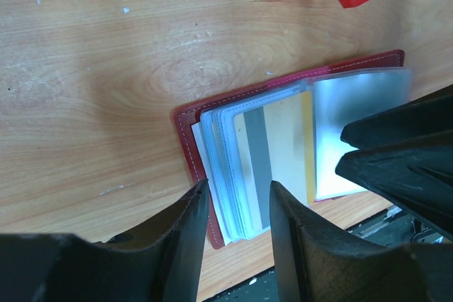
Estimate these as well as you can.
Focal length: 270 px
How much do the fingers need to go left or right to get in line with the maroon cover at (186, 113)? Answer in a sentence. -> Lining my fingers up with the maroon cover takes a sideways move of 2.8 cm left.
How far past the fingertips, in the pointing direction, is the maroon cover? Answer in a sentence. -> Moving straight along its axis, the tool tip reaches the level of the maroon cover after 3.0 cm.
